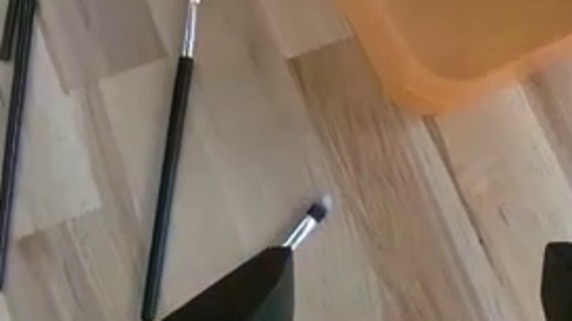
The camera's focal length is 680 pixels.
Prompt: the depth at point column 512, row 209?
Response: Roughly 0.271m.

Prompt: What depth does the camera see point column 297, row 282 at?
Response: That's 0.264m.

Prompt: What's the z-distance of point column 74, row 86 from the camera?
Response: Close to 0.283m.

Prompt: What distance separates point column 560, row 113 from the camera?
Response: It's 0.280m away.

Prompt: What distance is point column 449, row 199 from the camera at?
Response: 0.272m from the camera.

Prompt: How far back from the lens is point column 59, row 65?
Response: Approximately 0.285m.

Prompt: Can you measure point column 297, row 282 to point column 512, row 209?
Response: Approximately 0.093m.

